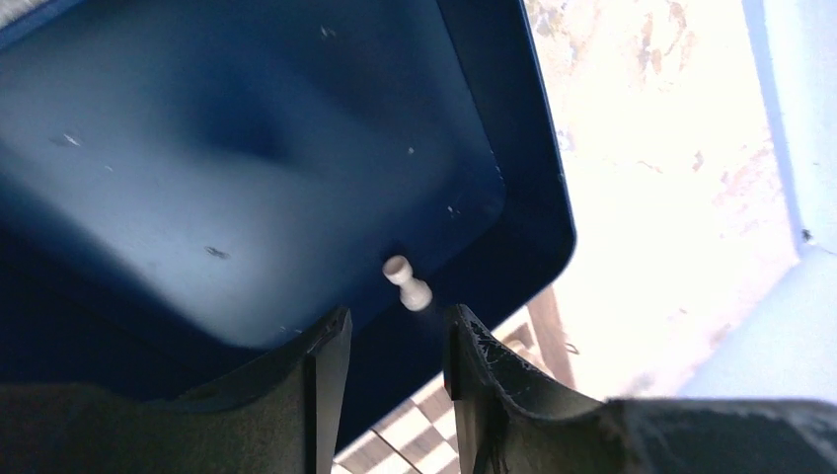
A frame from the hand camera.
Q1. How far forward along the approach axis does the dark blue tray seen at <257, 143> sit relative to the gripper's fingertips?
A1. Estimated 59 millimetres.

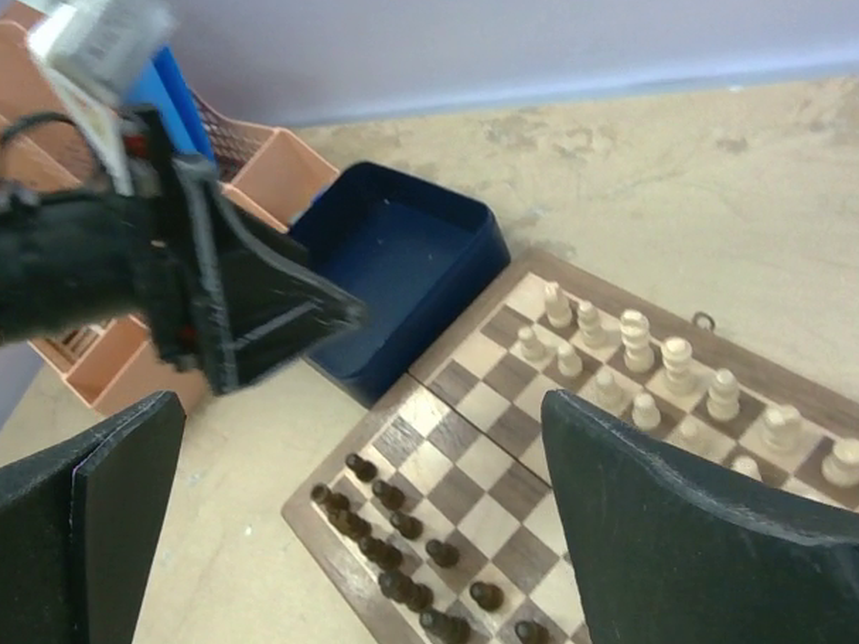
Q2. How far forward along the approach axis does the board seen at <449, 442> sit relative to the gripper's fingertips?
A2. Estimated 131 millimetres.

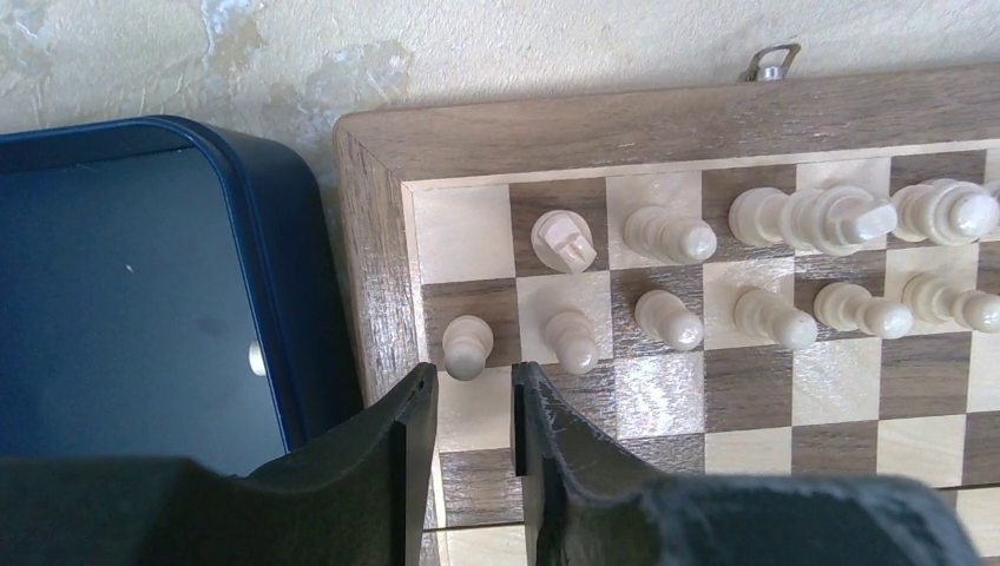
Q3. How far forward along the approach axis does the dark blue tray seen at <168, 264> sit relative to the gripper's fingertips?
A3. Estimated 50 millimetres.

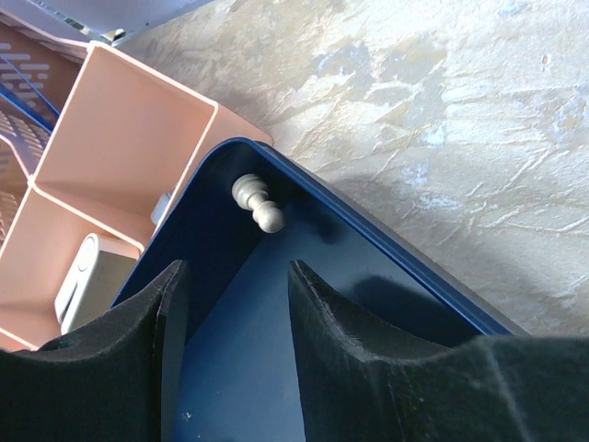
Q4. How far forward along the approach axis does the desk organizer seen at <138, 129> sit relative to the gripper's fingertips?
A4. Estimated 110 millimetres.

